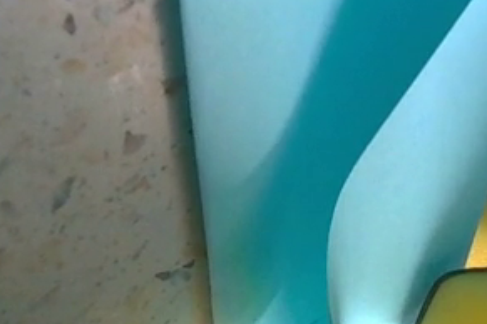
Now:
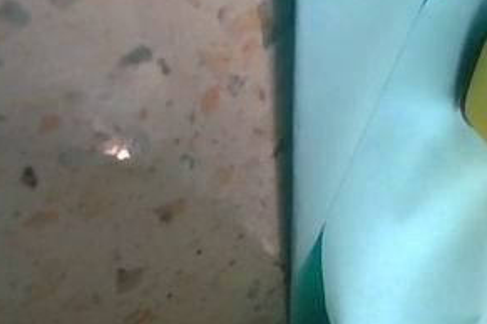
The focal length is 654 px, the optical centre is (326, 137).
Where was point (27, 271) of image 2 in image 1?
[57, 113]
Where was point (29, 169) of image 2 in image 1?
[70, 17]
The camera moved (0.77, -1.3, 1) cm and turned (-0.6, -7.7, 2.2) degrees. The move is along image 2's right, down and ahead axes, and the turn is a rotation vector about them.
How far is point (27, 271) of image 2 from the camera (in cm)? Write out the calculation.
Match in image 1: (57, 113)
Lens distortion: small
Without the rotation = (57, 113) rotated by (0.6, 7.7, -2.2) degrees = (154, 116)
Shift in y = 116 - 271 = -155 px
Pixels from centre = 116 - 137 = -21 px
Depth = (focal length · move down - pixels from centre · move ahead) / shift = (654 · (-1.3) - (-21) · 1) / (-155) = (-850.2 - (-21)) / (-155) = -829.2 / (-155) = 5.3 cm
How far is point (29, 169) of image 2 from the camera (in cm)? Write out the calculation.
Match in image 1: (70, 17)
Lens distortion: small
Without the rotation = (70, 17) rotated by (0.6, 7.7, -2.2) degrees = (162, 23)
Shift in y = 23 - 169 = -146 px
Pixels from centre = 23 - 137 = -114 px
Depth = (focal length · move down - pixels from centre · move ahead) / shift = (654 · (-1.3) - (-114) · 1) / (-146) = (-850.2 - (-114)) / (-146) = -736.2 / (-146) = 5.0 cm
